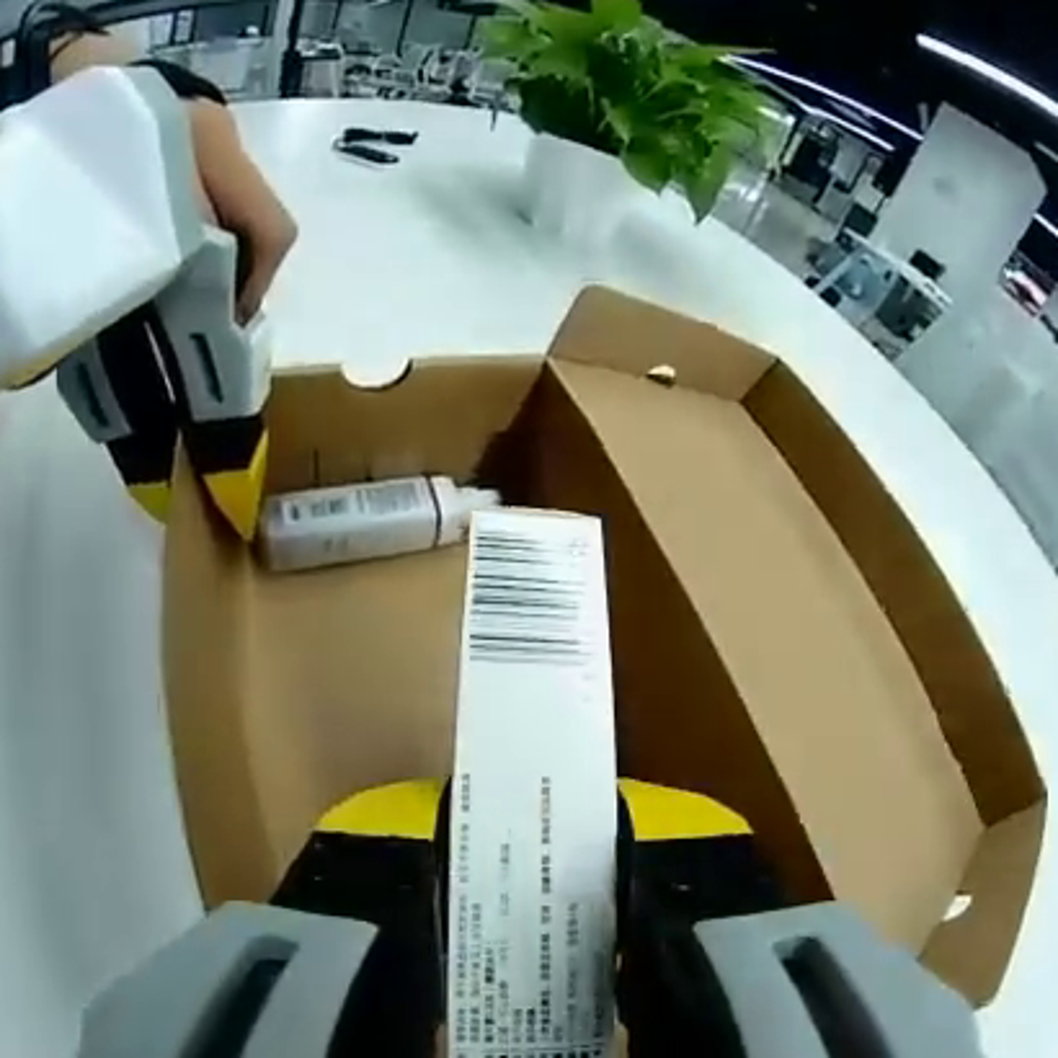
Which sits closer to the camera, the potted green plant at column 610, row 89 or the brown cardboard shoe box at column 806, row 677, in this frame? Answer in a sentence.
Between the potted green plant at column 610, row 89 and the brown cardboard shoe box at column 806, row 677, the one closer to the camera is the brown cardboard shoe box.
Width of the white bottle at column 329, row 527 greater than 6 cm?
no
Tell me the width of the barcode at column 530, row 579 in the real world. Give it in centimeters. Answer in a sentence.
The breadth of the barcode at column 530, row 579 is about 2.1 cm.
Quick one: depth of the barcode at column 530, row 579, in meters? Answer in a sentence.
The camera sees the barcode at column 530, row 579 at a depth of 0.102 m.
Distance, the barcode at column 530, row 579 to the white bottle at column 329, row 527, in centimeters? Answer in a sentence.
The straight-line distance between the barcode at column 530, row 579 and the white bottle at column 329, row 527 is 14.8 cm.
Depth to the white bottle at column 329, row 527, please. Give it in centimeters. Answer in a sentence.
In this image, the depth of the white bottle at column 329, row 527 is roughly 22.5 cm.
